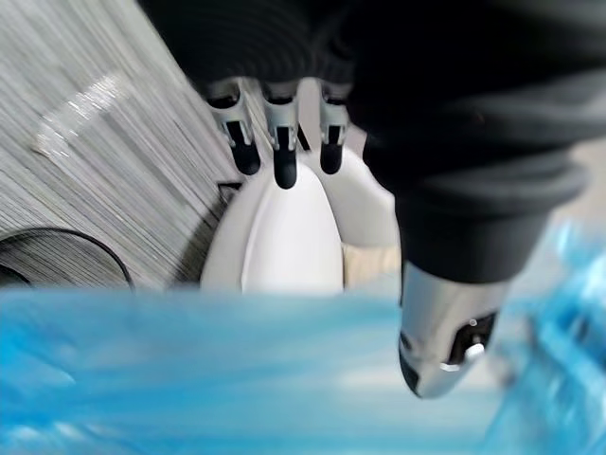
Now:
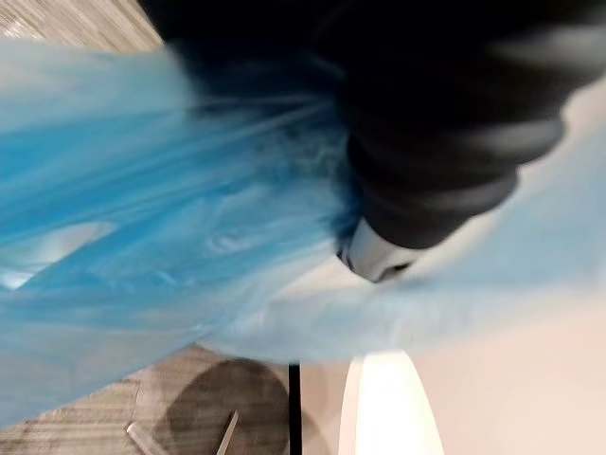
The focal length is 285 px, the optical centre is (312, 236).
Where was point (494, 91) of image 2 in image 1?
on the gripper
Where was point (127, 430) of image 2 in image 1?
out of view
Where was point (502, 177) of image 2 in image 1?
on the gripper
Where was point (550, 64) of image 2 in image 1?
on the gripper
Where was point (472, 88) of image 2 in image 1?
on the gripper
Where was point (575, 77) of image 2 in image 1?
on the gripper
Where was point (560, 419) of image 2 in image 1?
out of view
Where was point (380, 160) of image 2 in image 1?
on the gripper
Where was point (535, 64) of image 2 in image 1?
on the gripper
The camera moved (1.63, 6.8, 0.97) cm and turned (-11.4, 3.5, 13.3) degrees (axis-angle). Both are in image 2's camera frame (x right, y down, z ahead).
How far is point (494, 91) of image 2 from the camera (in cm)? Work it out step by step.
Match in image 1: it moves with the camera, so can't triangulate
Depth by eye ≈ 5.4 cm
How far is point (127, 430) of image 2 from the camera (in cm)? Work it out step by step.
Match in image 1: out of view, so can't triangulate
Depth by eye ≈ 63.8 cm
